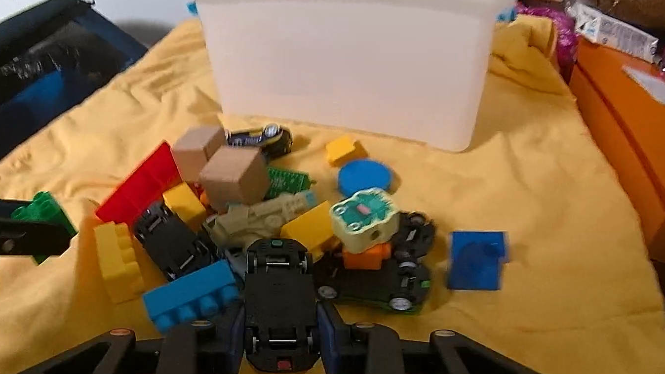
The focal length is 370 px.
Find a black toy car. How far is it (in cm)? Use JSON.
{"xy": [275, 141], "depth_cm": 27.4}
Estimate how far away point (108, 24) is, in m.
0.706
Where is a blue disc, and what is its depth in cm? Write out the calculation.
Pixel: (358, 175)
Edges: (337, 180), (390, 171)
Apparent size = √((390 − 337)² + (180 − 171)²) = 54 px
Actual size ≈ 4.0 cm
Distance from the camera = focal length × actual size / apparent size = 370 × 4.0 / 54 = 27.4 cm
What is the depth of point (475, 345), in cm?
7.9
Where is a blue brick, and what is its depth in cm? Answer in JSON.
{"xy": [204, 293], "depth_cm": 17.8}
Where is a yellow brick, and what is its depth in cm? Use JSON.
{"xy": [119, 266], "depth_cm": 19.8}
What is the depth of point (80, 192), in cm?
28.6
